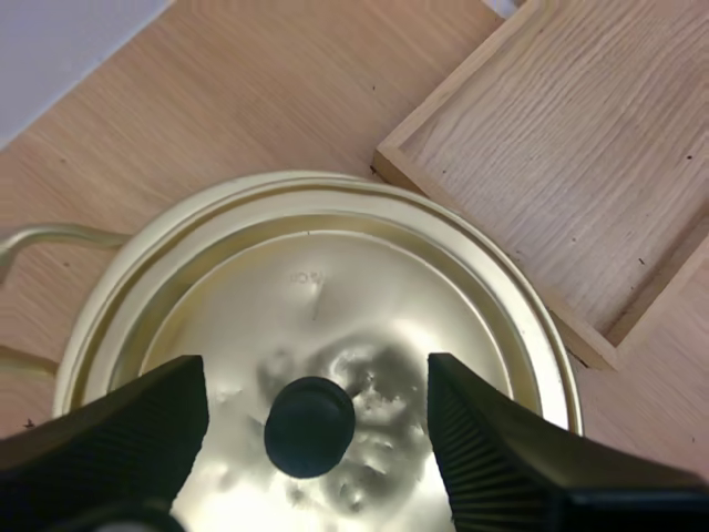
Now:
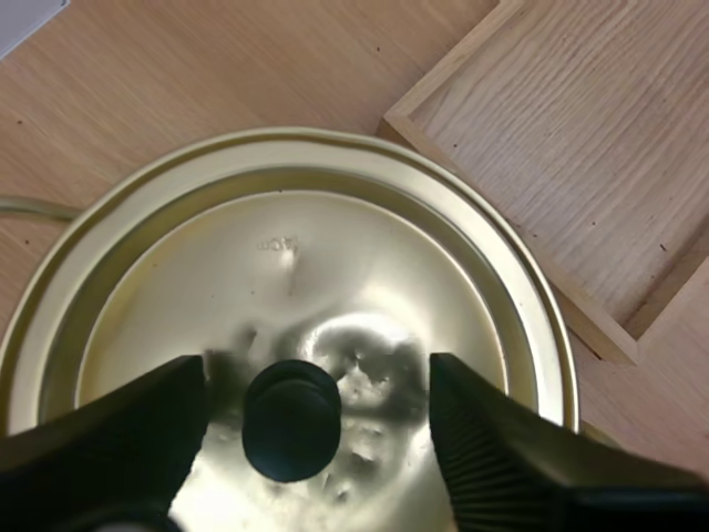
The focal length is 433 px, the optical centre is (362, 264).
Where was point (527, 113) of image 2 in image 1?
[509, 141]
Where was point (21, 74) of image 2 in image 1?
[65, 120]
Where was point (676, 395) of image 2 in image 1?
[661, 400]
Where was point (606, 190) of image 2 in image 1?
[585, 208]
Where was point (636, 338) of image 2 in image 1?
[615, 345]
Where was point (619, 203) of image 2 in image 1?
[598, 220]
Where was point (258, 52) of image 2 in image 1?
[267, 94]
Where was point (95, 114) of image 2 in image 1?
[126, 152]
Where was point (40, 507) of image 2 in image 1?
on the gripper
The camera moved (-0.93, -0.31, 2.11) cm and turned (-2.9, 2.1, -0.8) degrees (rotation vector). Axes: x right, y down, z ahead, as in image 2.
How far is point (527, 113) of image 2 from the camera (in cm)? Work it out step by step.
Same point in image 1: (509, 141)
Lens distortion: small
Without the rotation = (509, 141) rotated by (2.9, -2.1, 0.8) degrees = (496, 121)
Shift in x = 496 - 527 = -31 px
Pixels from centre = 496 - 362 = 134 px
Depth = (focal length * move right - pixels from centre * move ahead) / shift = (433 * (-0.93) - 134 * 2.11) / (-31) = (-402.69 - 282.74) / (-31) = -685.43 / (-31) = 22.1 cm
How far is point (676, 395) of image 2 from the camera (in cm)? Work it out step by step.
Same point in image 1: (661, 400)
Lens distortion: small
Without the rotation = (661, 400) rotated by (2.9, -2.1, 0.8) degrees = (632, 377)
Shift in x = 632 - 676 = -44 px
Pixels from centre = 632 - 362 = 270 px
Depth = (focal length * move right - pixels from centre * move ahead) / shift = (433 * (-0.93) - 270 * 2.11) / (-44) = (-402.69 - 569.7) / (-44) = -972.39 / (-44) = 22.1 cm
